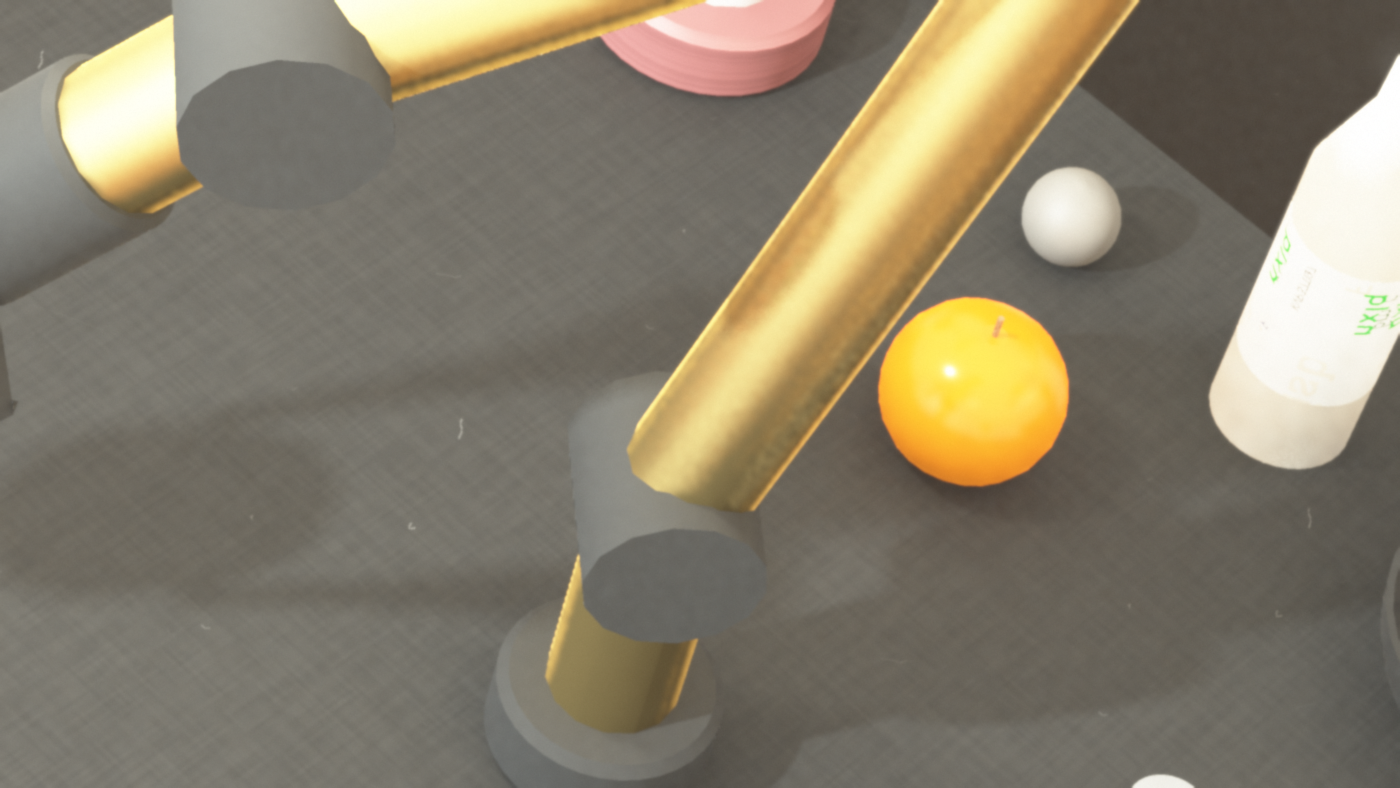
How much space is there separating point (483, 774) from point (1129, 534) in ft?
0.98

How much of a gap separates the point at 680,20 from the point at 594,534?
39.5 cm

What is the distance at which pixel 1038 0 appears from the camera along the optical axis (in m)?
1.48

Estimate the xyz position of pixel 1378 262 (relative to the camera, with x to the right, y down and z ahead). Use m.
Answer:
(0.263, -0.051, 1.854)

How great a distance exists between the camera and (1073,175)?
1974 millimetres

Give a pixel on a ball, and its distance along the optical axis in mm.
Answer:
(1071, 217), 1966 mm

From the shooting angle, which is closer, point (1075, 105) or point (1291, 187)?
point (1075, 105)

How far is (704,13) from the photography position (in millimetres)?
2000

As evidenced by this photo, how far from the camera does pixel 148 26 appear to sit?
1.98 metres

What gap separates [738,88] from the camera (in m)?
2.01

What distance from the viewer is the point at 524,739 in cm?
174.3

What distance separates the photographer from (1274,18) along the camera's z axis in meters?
2.48

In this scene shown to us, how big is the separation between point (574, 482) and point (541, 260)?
268 millimetres

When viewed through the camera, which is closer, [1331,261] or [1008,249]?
[1331,261]

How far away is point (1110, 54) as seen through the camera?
257.8 cm

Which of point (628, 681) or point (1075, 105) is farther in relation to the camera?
point (1075, 105)

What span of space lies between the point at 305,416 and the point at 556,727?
0.19 meters

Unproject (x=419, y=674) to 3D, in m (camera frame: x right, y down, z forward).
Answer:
(-0.105, 0.105, 1.791)
